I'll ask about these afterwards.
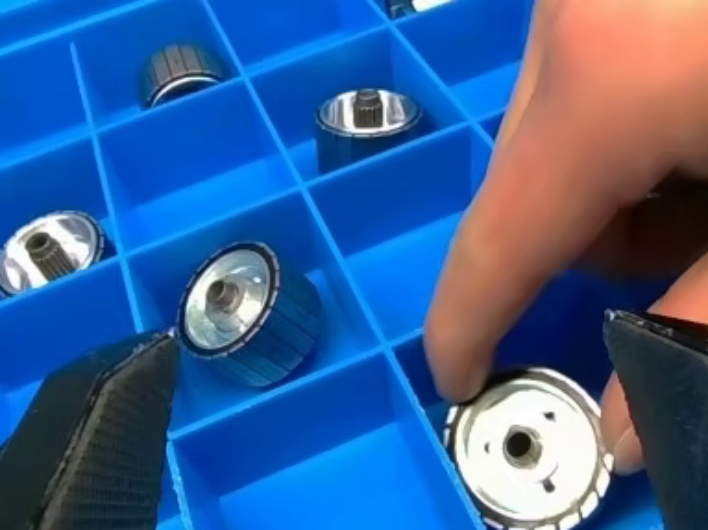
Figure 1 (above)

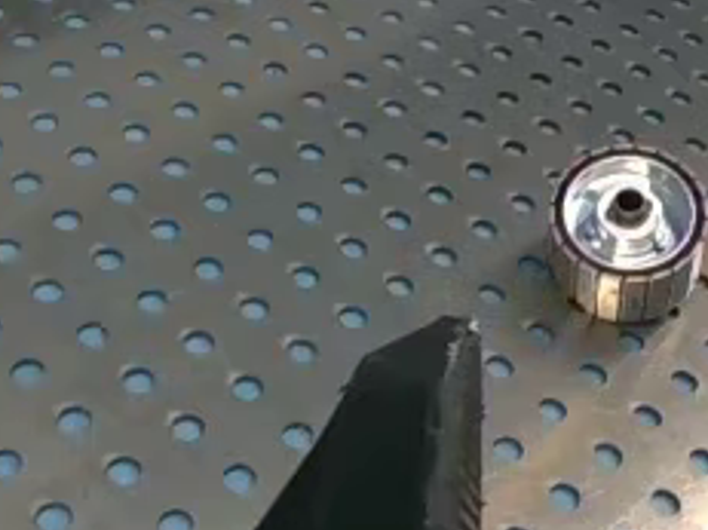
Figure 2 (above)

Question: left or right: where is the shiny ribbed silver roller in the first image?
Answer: left

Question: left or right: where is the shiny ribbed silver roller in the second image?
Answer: right

